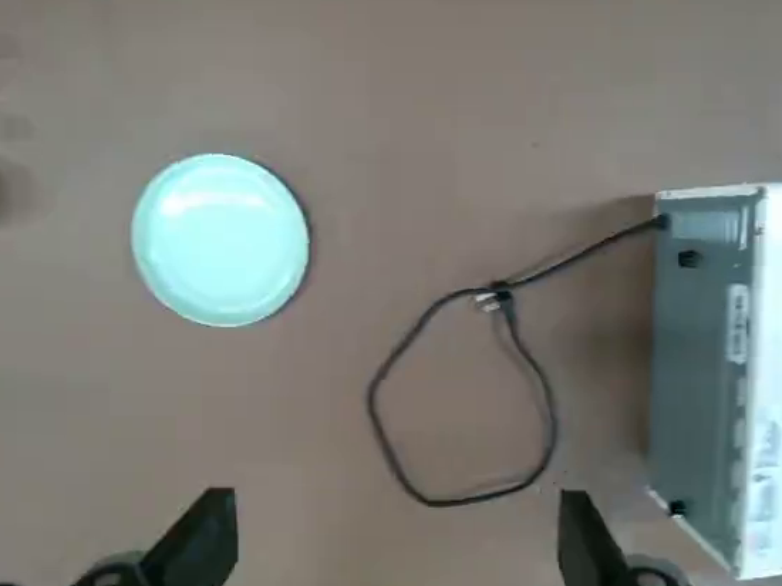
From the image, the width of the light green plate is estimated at 7.3 inches.
